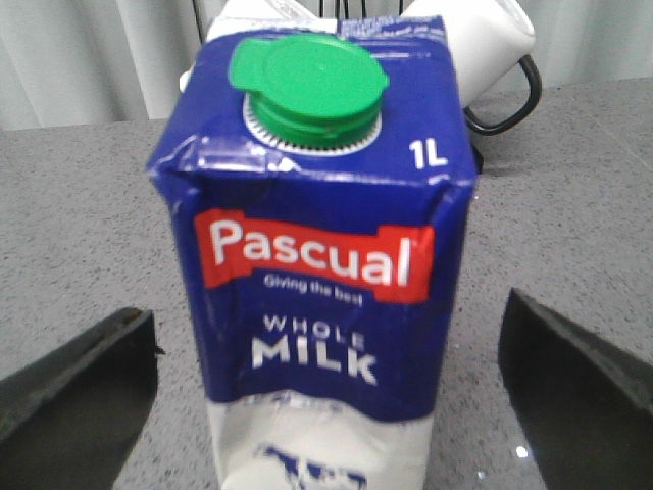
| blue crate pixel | not in frame |
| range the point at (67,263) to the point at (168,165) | 0.312m |
